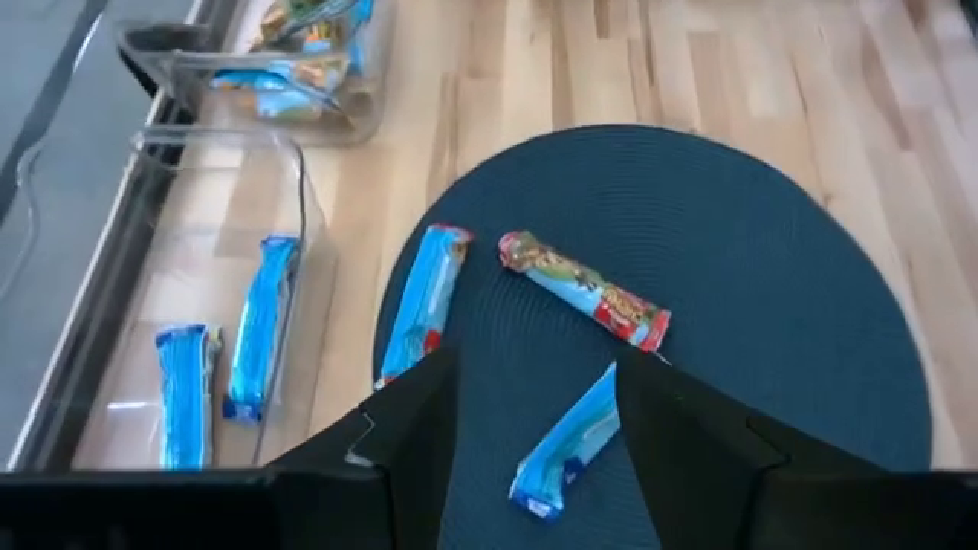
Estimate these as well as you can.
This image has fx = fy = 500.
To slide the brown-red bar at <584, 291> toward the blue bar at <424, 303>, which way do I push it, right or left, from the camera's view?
Left.
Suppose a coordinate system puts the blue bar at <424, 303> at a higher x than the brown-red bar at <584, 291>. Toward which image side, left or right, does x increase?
Left.
